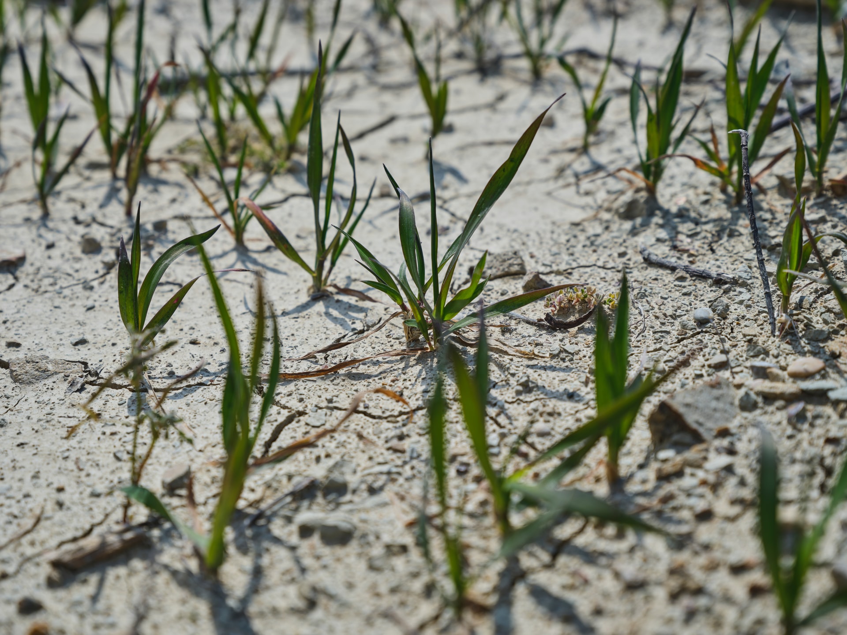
[request] Quick check: width of the green grass blade seen at (492, 196), in metres? Return JSON.
[reply] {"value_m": 0.008}
[request] Say how far the green grass blade seen at (492, 196) is from the weathered stick seen at (755, 228). [metres] Return JSON.
[reply] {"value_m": 0.121}
[request] Find the true width of the weathered stick seen at (755, 228). [metres] Return JSON.
[reply] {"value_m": 0.004}
